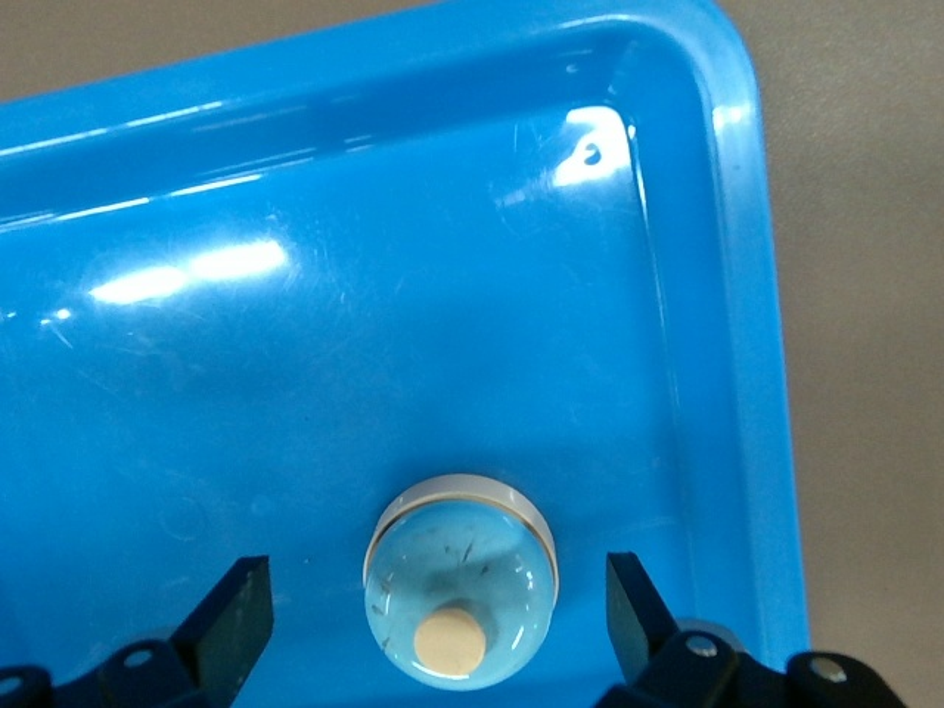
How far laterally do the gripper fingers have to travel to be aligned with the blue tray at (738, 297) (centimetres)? 7.8 centimetres right
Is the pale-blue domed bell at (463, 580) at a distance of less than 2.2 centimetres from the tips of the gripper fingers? Yes
